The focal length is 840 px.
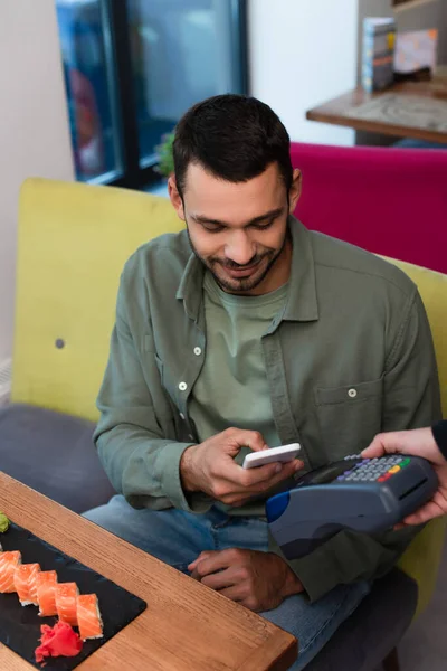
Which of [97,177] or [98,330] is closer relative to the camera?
[98,330]

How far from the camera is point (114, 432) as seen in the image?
1.44m

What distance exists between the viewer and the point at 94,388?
192 centimetres

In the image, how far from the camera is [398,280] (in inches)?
51.9

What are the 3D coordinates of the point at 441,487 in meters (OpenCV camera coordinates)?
(0.32, 0.22, 1.24)

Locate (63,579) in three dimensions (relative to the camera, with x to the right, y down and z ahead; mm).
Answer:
(-206, 313, 1080)

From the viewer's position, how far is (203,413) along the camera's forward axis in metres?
1.45

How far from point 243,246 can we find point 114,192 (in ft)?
2.14

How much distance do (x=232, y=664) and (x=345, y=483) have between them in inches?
10.6

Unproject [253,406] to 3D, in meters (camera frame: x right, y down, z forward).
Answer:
(0.05, 0.12, 1.39)

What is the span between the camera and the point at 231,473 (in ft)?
3.89

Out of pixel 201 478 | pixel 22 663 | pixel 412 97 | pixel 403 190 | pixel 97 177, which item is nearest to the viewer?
pixel 22 663

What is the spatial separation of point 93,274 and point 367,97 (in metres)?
1.67

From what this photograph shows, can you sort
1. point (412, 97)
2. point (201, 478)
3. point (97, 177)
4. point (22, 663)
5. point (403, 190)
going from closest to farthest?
point (22, 663), point (201, 478), point (403, 190), point (412, 97), point (97, 177)

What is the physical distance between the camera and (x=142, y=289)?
58.4 inches

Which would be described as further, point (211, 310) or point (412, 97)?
point (412, 97)

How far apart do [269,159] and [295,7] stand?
2.61 m

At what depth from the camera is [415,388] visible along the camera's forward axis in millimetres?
1303

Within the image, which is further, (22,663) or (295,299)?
(295,299)

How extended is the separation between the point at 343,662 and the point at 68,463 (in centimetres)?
77

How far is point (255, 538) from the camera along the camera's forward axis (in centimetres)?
143

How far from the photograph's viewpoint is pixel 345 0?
3426mm

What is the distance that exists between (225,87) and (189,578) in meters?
3.18
